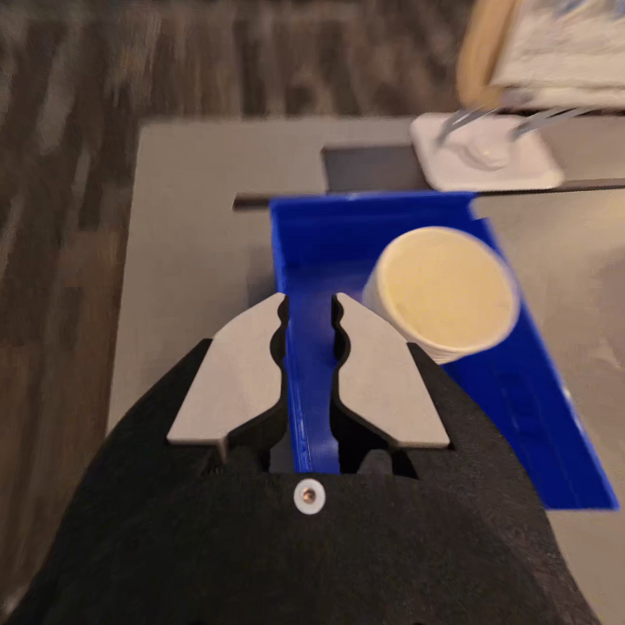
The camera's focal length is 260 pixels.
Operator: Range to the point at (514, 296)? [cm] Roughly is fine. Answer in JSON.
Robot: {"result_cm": 17}
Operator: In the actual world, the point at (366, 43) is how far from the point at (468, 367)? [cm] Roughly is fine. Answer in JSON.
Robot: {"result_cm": 247}
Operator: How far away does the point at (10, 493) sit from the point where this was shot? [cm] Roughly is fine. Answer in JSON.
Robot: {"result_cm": 80}
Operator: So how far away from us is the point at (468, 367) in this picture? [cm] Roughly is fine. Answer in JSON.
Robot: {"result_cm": 29}
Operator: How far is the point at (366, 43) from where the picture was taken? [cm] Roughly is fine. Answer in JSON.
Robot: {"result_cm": 182}
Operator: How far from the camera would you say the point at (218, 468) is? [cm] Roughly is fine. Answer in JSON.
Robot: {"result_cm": 6}
